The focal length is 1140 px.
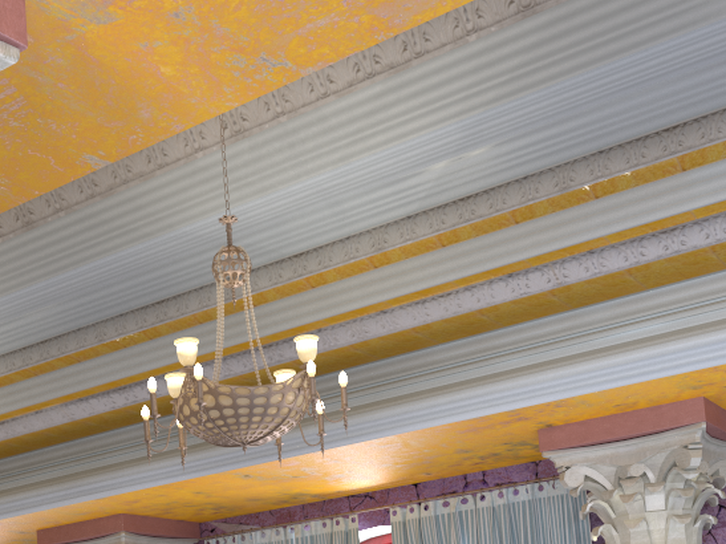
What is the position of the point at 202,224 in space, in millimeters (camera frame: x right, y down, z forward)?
(-957, -273, 7115)

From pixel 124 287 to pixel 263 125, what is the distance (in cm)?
167

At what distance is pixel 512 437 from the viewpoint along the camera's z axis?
7.83 m

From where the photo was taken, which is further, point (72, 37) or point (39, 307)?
point (39, 307)

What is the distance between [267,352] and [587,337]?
6.60 feet

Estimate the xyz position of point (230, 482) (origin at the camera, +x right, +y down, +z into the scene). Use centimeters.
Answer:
(-98, 151, 847)

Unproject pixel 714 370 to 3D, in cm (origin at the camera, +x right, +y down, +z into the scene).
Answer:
(194, 56, 661)

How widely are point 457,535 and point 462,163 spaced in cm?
333

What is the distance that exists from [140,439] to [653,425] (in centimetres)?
379

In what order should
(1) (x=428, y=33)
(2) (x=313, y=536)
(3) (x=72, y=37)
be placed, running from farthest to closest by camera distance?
1. (2) (x=313, y=536)
2. (1) (x=428, y=33)
3. (3) (x=72, y=37)

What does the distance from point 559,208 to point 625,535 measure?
228 cm

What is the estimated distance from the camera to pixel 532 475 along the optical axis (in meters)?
8.74

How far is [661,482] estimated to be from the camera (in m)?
7.35

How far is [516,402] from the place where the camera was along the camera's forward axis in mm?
7010

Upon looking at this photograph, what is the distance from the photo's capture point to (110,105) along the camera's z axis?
323cm

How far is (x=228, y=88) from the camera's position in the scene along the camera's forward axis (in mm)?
3221

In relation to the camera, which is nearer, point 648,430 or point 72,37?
point 72,37

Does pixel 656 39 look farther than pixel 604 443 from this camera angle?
No

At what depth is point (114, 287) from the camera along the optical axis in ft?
25.4

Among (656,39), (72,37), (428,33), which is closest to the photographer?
(72,37)

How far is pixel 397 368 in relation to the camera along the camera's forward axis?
776cm

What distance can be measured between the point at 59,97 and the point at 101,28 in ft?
1.07

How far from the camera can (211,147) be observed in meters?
6.87
